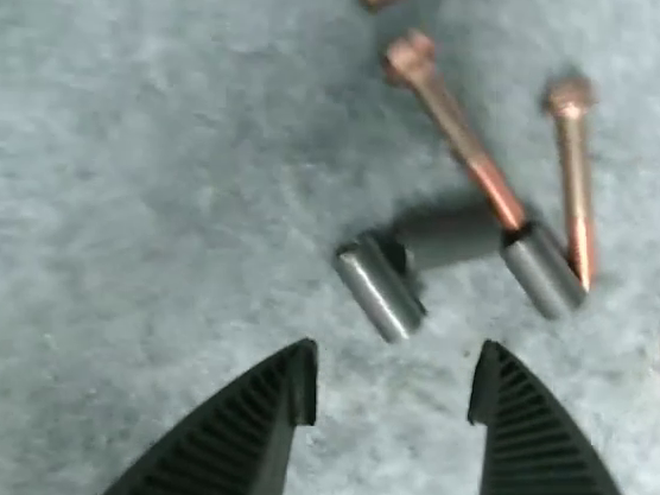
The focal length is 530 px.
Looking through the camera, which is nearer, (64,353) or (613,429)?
(64,353)

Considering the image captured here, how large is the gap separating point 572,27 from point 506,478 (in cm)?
17.1

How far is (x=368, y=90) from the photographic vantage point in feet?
0.583

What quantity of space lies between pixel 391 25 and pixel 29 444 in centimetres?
17.1

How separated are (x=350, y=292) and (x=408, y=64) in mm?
76

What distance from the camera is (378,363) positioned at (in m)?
0.186

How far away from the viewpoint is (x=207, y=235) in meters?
0.170

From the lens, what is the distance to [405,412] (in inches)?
7.43

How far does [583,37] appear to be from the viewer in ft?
0.638

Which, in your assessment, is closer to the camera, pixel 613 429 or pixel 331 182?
pixel 331 182

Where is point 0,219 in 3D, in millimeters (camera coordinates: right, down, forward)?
(-92, -8, 157)

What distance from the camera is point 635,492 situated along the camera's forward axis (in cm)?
21.7

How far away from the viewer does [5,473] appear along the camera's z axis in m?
0.161

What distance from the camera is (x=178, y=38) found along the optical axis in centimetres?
16.3

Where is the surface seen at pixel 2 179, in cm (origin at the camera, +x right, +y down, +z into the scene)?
(-9.1, -1.9, 15.6)

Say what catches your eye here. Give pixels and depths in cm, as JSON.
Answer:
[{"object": "bare bolt", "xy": [572, 172], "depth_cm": 18.9}, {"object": "loose grey sleeve", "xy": [380, 291], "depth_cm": 17.1}]

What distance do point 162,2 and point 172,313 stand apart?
0.303 feet

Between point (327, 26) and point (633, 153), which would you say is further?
point (633, 153)
